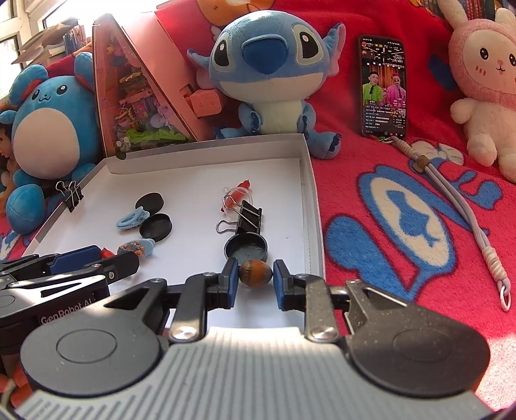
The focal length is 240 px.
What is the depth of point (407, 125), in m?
0.30
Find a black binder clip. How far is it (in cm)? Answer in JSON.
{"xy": [72, 193], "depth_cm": 24.8}
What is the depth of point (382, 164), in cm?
25.7
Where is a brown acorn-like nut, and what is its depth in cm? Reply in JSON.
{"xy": [255, 273], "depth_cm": 15.6}
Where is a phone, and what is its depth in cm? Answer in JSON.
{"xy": [382, 56], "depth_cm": 26.7}
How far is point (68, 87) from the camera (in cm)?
25.3
